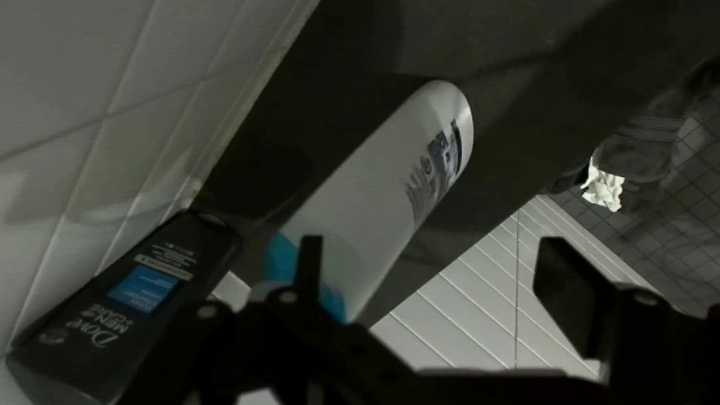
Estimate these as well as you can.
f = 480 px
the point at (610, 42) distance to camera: 0.305 m
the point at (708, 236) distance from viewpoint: 1.319 m
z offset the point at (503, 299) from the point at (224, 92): 0.461 m
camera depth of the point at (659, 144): 1.163 m
